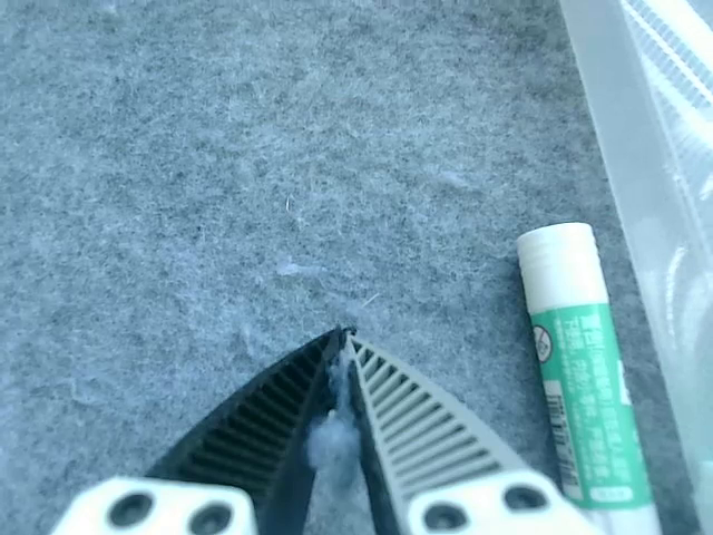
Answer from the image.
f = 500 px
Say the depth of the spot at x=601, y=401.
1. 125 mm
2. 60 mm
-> 1
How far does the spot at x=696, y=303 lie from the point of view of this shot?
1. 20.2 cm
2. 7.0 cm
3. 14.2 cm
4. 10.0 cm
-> 3
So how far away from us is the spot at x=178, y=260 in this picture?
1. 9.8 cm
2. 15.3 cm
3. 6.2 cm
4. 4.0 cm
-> 2
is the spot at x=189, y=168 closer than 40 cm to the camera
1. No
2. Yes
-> 2
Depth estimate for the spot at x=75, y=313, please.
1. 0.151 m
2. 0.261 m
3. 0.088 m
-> 1
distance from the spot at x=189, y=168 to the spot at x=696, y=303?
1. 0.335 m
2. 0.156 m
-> 2
